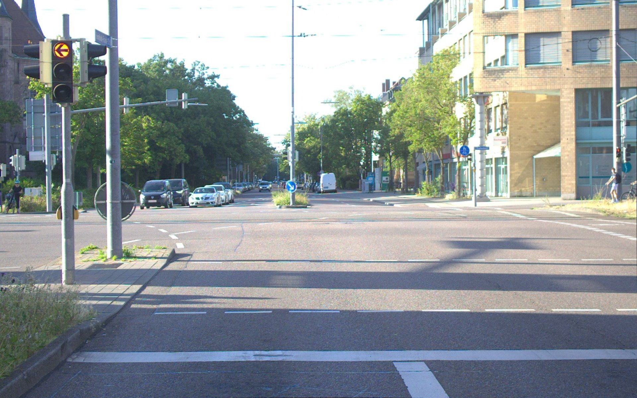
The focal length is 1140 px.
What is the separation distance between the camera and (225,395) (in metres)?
7.76

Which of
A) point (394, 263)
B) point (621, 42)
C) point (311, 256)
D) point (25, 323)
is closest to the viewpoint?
point (25, 323)

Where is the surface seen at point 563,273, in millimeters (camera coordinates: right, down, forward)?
(3582, 1129, 16480)

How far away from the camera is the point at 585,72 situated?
69.4 m

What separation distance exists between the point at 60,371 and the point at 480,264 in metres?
10.2

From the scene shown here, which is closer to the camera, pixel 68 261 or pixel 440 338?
pixel 440 338

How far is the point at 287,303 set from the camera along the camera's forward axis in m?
12.9

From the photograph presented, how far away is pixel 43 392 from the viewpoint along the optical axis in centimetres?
790

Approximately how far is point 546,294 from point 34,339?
685 cm

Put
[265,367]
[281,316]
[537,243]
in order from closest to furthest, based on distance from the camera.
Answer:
[265,367] < [281,316] < [537,243]

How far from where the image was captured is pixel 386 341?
10190mm

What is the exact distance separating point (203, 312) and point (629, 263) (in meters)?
8.44

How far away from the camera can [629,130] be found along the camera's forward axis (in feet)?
212

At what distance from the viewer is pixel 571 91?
69.7 m

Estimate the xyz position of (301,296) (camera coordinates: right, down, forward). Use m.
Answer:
(-0.18, 1.20, 13.60)

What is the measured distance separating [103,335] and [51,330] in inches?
38.7

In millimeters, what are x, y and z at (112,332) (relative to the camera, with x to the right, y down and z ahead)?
(-1949, 1304, 10889)

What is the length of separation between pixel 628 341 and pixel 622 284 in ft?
16.0

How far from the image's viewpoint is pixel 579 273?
53.9ft

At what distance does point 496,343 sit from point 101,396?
12.9 ft

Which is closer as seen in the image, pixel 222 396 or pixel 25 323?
pixel 222 396

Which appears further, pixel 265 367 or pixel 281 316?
pixel 281 316

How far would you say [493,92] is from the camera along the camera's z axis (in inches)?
2828
